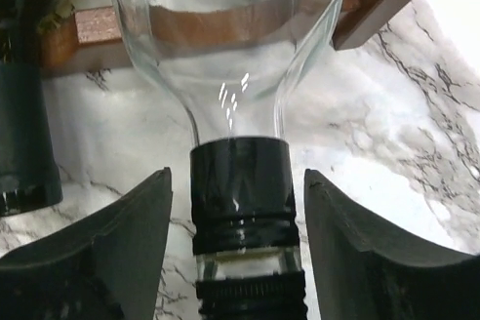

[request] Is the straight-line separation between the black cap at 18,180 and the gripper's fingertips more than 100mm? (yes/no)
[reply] no
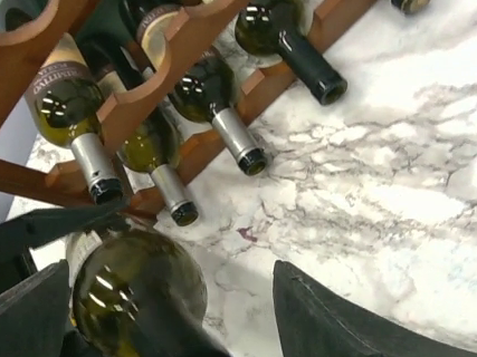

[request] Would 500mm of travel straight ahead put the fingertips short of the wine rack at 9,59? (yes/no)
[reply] no
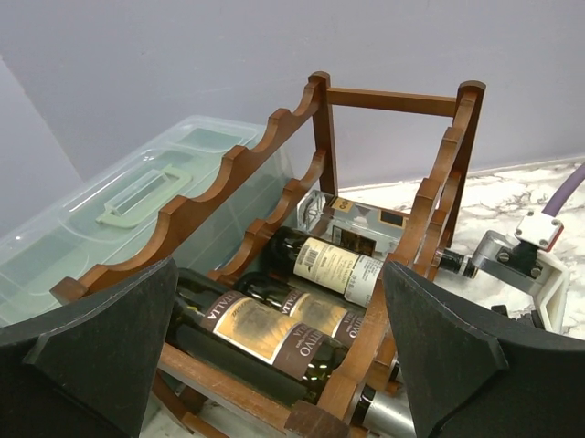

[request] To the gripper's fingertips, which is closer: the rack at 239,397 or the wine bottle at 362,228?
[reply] the rack
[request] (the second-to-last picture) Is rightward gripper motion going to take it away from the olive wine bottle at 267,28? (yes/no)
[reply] no
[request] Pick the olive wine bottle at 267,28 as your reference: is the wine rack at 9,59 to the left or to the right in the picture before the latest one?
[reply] left
